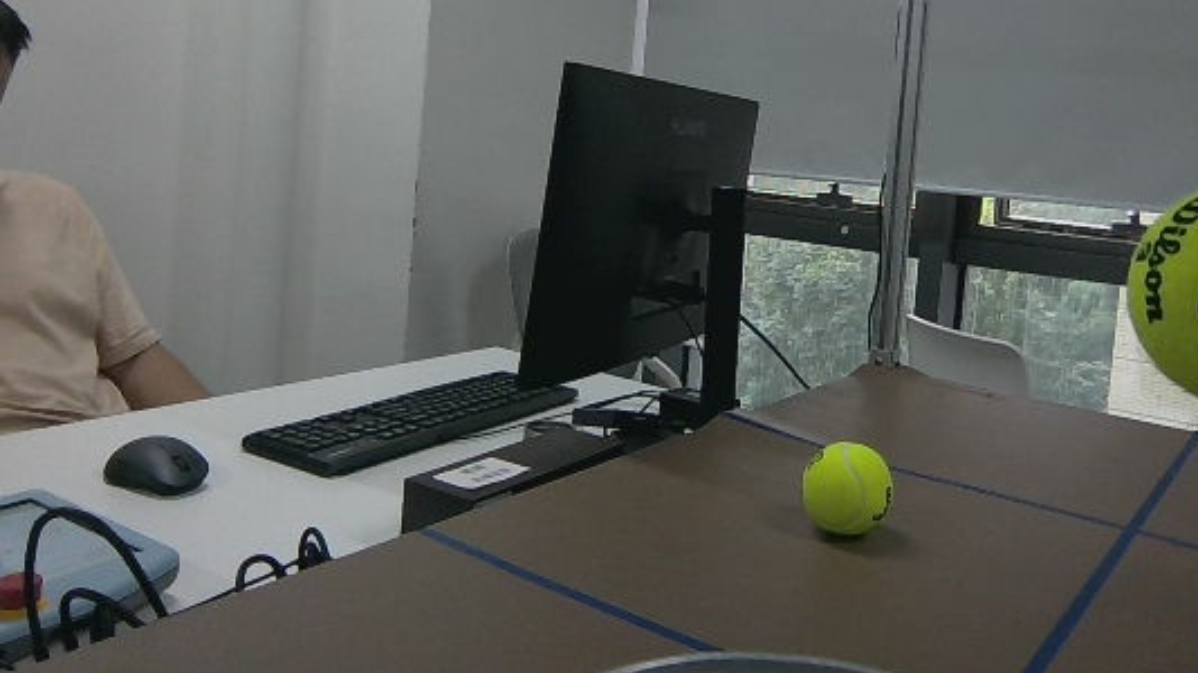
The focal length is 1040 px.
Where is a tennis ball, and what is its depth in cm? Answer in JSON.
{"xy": [844, 481], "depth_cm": 77.5}
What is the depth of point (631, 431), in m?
1.189
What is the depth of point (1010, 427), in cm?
113.0
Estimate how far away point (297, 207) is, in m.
2.335
